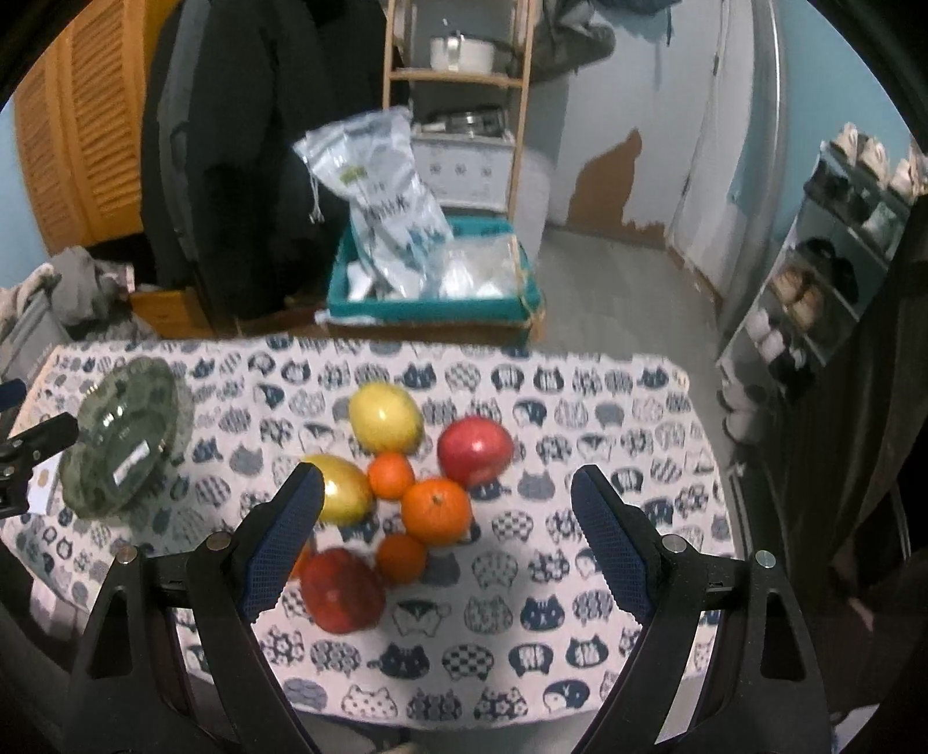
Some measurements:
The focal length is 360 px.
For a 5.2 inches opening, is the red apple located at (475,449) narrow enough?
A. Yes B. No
A
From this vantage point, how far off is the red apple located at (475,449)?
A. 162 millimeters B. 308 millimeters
B
